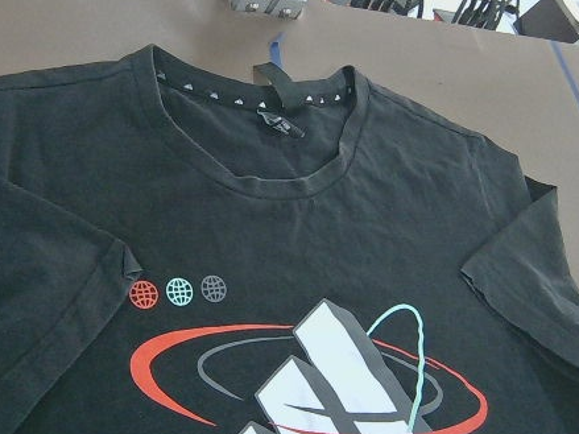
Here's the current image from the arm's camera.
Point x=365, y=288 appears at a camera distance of 45 cm.
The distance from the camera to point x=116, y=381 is 34 cm.
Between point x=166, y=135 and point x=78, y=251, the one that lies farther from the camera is point x=166, y=135.
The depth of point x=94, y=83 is 40 cm.
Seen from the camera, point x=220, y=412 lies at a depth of 36 cm.
